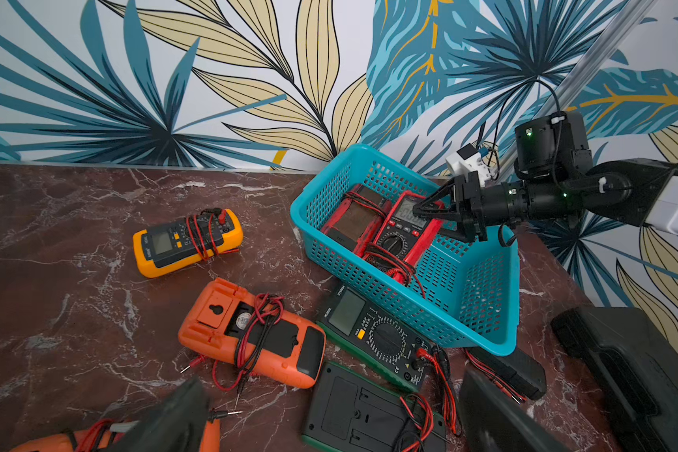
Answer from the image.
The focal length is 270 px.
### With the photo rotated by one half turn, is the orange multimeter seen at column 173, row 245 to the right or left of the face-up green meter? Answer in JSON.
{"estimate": "right"}

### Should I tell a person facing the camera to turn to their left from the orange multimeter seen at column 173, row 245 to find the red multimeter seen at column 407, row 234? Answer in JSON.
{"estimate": "yes"}

